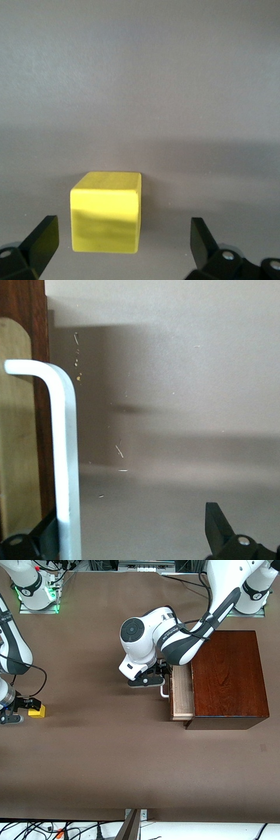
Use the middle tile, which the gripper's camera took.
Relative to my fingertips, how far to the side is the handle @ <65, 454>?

left 1.4 inches

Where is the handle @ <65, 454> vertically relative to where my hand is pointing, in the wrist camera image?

up 1.9 inches

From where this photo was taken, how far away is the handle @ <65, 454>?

approx. 4.6 inches

